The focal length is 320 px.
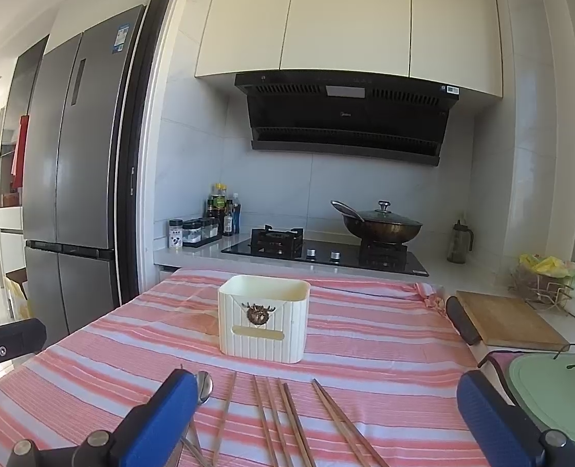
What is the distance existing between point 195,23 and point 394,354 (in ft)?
4.712

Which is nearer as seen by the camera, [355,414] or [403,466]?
[403,466]

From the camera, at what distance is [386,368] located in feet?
1.730

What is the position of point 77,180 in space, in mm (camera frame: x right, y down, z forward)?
(-912, -261, 1137)

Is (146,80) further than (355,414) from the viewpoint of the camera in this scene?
Yes

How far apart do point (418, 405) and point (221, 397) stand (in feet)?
1.026

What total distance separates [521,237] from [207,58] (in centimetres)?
143.8

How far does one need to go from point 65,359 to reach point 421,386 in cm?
66.8

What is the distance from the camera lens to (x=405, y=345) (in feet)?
2.013

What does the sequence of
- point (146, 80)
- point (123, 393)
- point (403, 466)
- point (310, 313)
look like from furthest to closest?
point (146, 80) → point (310, 313) → point (123, 393) → point (403, 466)

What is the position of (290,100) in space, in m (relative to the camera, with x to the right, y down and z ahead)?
(-0.002, -0.592, 1.318)

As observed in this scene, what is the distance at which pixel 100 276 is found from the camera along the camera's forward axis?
3.769ft

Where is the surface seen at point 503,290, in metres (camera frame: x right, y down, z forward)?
(0.737, 0.174, 0.886)

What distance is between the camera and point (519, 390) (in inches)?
12.67

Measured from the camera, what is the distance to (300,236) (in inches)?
54.51

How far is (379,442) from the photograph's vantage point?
34.0cm

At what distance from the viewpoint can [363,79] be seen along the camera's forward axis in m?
1.085

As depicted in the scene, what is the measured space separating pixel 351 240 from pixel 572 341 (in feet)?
3.664

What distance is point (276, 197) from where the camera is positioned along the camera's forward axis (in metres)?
1.603

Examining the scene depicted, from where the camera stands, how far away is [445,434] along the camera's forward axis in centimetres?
33.8

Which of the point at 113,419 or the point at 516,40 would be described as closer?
the point at 113,419

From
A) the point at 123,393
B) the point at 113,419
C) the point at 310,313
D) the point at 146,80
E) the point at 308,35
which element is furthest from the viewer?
the point at 308,35

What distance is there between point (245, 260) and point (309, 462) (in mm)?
804
